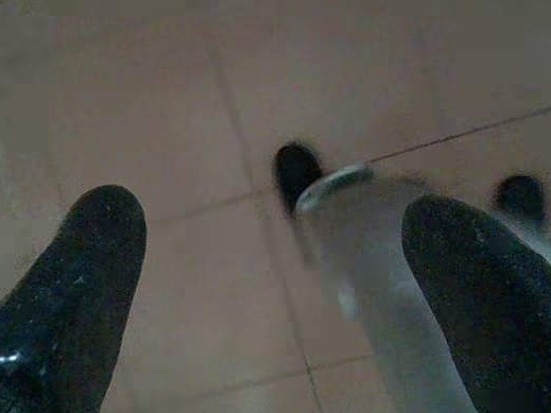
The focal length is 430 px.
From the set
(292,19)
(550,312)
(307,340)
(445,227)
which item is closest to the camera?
(550,312)

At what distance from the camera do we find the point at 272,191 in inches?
25.25

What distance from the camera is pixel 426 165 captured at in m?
0.629

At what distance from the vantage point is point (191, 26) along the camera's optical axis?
23.76 inches

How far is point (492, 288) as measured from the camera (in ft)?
0.239

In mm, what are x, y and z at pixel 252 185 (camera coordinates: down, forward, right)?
(-32, 640, -36)

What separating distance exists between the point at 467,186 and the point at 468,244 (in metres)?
0.603

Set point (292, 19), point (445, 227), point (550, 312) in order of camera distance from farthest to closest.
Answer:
point (292, 19) > point (445, 227) > point (550, 312)

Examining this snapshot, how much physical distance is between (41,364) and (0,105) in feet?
2.352

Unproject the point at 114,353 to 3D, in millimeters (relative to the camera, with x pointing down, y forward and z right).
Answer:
(28, 81, -31)

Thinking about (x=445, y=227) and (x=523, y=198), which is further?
(x=523, y=198)

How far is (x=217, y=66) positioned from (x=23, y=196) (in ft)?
1.199

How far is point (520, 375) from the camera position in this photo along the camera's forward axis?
0.220ft

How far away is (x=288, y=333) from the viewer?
678 mm

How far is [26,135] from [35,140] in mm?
17

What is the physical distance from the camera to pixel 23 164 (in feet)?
2.109

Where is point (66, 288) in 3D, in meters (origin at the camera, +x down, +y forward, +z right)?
(0.012, 0.062, -0.031)

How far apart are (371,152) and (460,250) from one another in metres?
0.561

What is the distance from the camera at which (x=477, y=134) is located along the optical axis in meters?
0.621

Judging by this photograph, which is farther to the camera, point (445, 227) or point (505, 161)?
point (505, 161)

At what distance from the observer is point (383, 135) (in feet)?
2.047

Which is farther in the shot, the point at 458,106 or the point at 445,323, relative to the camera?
the point at 458,106
